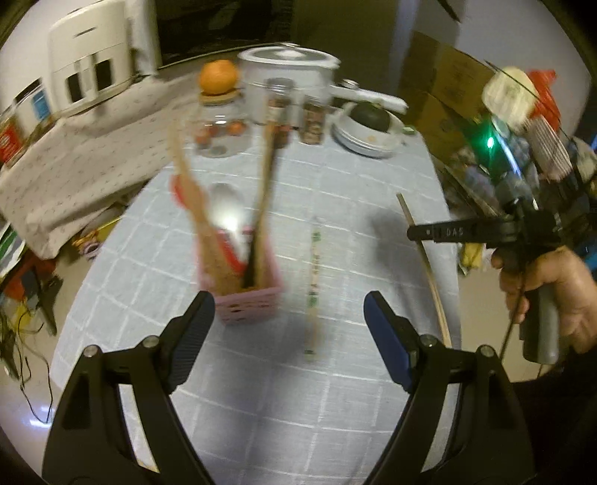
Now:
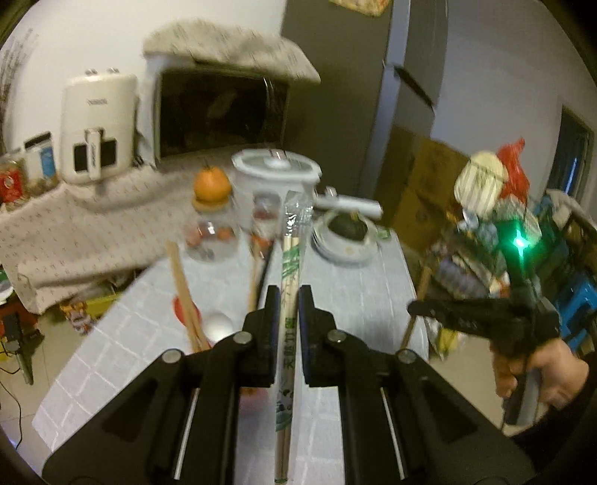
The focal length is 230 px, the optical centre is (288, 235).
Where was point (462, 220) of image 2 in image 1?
[491, 129]
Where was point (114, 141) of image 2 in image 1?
[108, 60]
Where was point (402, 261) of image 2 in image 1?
[428, 160]
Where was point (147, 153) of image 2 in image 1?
[147, 65]
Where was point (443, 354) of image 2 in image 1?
[466, 269]
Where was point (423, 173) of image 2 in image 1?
[447, 81]
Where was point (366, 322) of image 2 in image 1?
[395, 215]
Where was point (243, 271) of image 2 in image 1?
[257, 162]
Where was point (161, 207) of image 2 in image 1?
[167, 115]
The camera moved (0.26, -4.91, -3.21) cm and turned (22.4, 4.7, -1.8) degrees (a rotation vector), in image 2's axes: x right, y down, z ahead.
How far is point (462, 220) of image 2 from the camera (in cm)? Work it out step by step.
Match in image 1: (491, 129)
Lens distortion: too large to triangulate
Estimated depth ≈ 49.3 cm
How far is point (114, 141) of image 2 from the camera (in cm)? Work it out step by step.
Match in image 1: (108, 60)
Lens distortion: too large to triangulate
Estimated depth ≈ 42.5 cm
